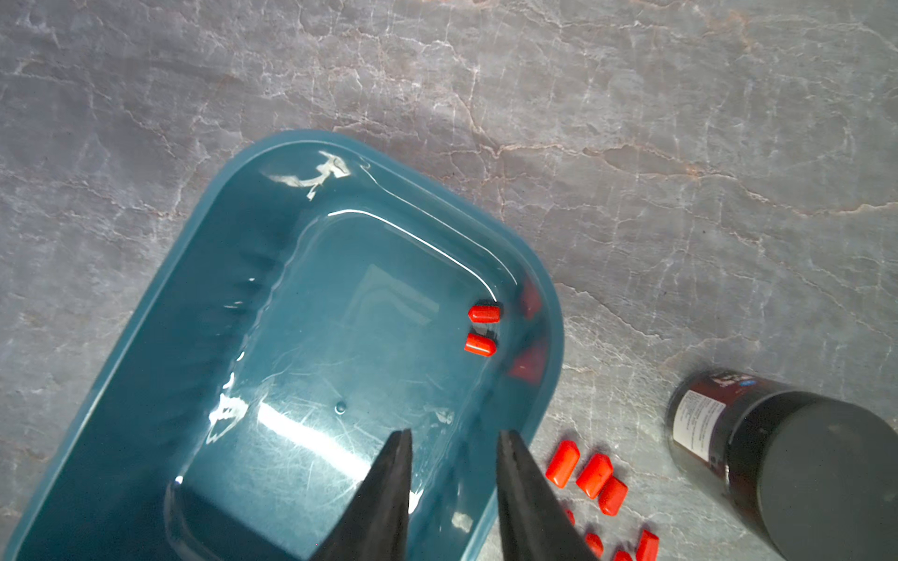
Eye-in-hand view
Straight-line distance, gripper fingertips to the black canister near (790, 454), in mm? Around 146 millimeters to the black canister near (790, 454).
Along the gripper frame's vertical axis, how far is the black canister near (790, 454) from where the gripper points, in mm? It's 34 millimeters down in the gripper's frame.
